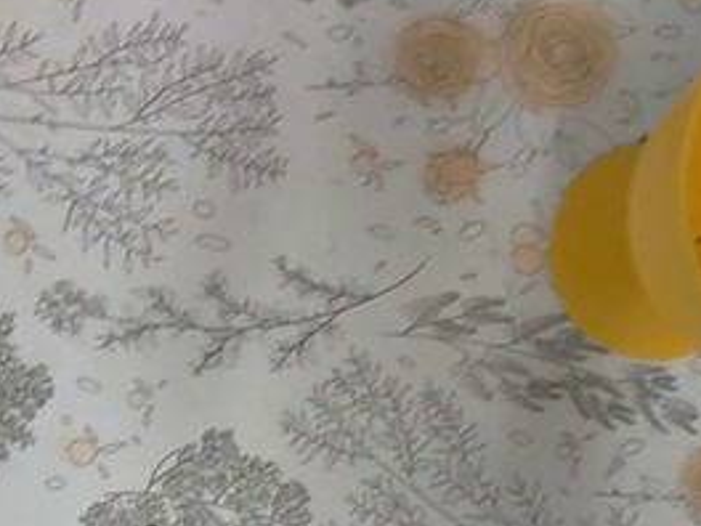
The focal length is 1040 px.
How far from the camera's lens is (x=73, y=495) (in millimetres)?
353

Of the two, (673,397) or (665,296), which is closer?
(665,296)

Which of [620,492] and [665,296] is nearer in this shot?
[665,296]

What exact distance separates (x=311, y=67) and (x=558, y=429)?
148mm

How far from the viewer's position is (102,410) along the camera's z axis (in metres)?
0.355

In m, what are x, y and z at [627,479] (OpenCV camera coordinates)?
(0.097, 0.076, 0.351)

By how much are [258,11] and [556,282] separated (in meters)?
0.134

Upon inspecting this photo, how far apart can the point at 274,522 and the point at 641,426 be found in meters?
0.131

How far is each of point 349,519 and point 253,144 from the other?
0.130m

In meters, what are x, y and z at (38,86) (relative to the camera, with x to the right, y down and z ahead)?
(-0.100, -0.056, 0.363)

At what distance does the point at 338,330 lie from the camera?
0.356 m

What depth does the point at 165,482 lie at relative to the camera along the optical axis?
35.3cm

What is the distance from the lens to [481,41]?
0.363 meters

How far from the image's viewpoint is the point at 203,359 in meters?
0.356

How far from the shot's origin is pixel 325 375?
355mm

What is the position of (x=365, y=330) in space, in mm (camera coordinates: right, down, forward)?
(5, 24, 356)

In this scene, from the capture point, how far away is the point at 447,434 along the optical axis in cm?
35.3

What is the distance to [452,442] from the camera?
35.3 centimetres

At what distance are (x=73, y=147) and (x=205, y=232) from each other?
5.1 cm

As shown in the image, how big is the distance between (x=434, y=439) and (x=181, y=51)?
0.154 m
